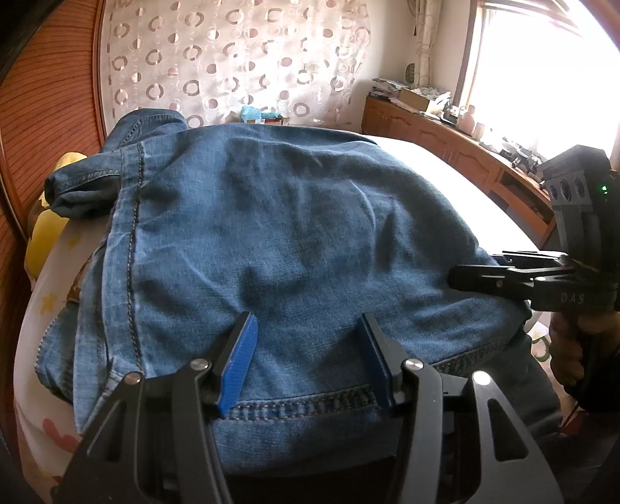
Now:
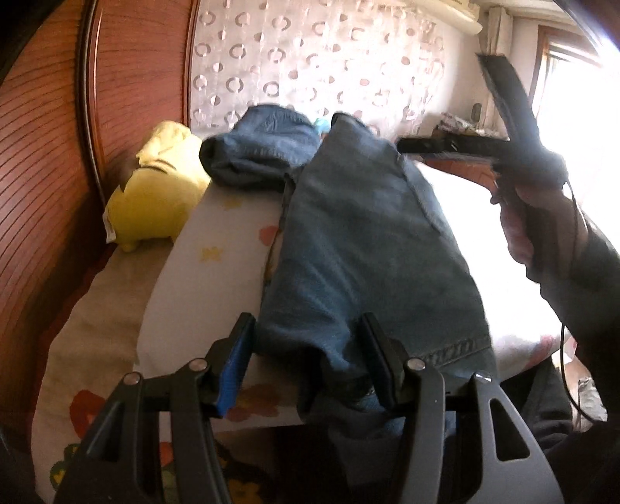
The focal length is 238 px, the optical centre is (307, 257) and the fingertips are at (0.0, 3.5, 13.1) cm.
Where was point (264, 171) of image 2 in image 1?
[95, 196]
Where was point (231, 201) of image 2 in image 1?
[76, 236]
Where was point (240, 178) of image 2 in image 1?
[75, 212]
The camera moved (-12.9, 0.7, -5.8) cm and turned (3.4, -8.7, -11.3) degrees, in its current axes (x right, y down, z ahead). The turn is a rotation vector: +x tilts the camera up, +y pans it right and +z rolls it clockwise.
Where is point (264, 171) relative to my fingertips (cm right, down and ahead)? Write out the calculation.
Match in image 1: (95, 196)
Lens distortion: too large to triangulate
Depth ≈ 25.3 cm
Right of the camera ≈ -4.8 cm
Down from the camera ≈ -9.7 cm
From the fingertips = (right, down, depth) − fingertips = (-4.8, -9.7, 25.3) − (0.0, 3.5, 13.1) = (-4.8, -13.2, 12.2) cm
Would closing now pinch that exact spot? no
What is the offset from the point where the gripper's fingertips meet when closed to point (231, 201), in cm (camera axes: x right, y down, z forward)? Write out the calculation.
Match in image 1: (76, 236)
Lens distortion: too large to triangulate
Depth ≈ 25.9 cm
Right of the camera ≈ -8.8 cm
Down from the camera ≈ -6.5 cm
From the fingertips = (right, down, depth) − fingertips = (-8.8, -6.5, 25.9) − (0.0, 3.5, 13.1) = (-8.8, -10.0, 12.8) cm
Would closing now pinch that exact spot? no
